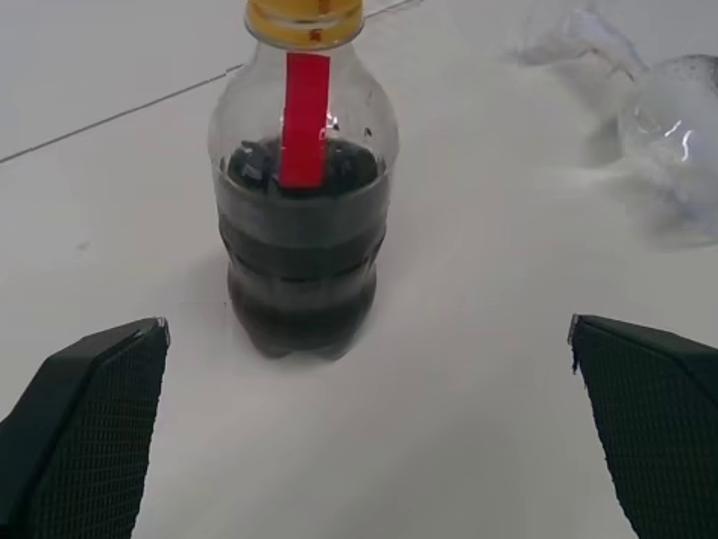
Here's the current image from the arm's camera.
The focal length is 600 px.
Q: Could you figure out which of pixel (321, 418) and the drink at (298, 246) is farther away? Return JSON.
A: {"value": "pixel (321, 418)"}
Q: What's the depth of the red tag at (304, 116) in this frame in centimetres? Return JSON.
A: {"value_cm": 15.7}
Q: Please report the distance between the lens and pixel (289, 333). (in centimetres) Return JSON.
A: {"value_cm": 22.4}
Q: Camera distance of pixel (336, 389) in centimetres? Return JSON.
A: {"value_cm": 24.5}
